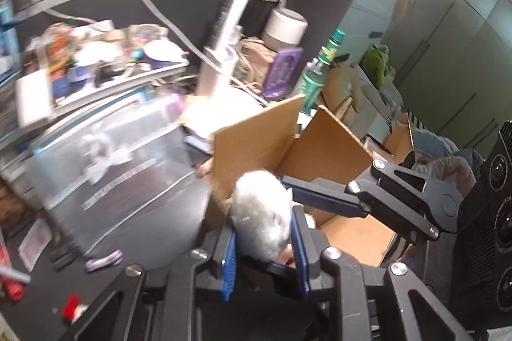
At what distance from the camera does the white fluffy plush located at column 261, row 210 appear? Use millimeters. I'd estimate 97 mm.
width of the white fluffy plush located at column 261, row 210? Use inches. I'd say 1.1 in.
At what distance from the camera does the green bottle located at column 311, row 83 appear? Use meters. Roughly 0.428 m from the viewpoint.
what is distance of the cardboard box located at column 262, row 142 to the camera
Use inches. It's roughly 10.6 in from the lens.
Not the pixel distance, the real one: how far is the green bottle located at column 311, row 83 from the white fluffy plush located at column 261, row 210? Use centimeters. Looks like 38.4 cm.
